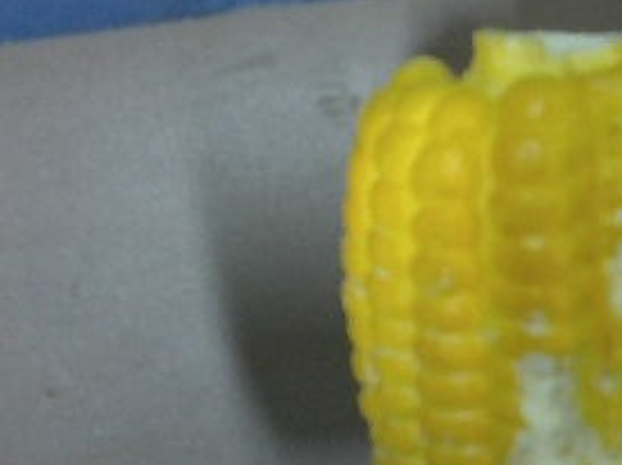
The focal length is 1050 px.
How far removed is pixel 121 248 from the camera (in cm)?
17.3

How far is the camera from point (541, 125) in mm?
109

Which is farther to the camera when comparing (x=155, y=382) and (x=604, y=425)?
(x=155, y=382)

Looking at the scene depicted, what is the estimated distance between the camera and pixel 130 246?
17.3 centimetres

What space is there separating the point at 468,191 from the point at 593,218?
0.046 feet

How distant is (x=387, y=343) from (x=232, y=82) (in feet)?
0.190

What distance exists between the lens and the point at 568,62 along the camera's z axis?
0.116 meters

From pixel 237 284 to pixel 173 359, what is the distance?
16 millimetres

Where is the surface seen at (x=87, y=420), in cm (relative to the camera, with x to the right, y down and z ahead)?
(-3.5, 3.0, 18.2)

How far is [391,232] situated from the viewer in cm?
12.0

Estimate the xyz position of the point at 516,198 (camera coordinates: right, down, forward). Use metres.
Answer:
(0.022, -0.003, 0.110)

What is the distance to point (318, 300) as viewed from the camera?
17.1 centimetres

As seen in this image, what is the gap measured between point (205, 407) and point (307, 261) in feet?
0.098

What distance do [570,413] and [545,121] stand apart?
32 millimetres

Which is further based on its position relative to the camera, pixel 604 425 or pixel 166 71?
pixel 166 71

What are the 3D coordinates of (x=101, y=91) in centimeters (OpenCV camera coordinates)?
(-3.2, -2.2, 16.8)

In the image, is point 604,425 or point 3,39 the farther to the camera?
point 3,39

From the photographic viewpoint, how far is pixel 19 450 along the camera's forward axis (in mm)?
185

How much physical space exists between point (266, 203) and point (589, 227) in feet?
0.228

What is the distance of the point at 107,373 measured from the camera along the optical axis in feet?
0.588

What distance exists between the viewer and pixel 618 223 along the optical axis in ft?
0.356
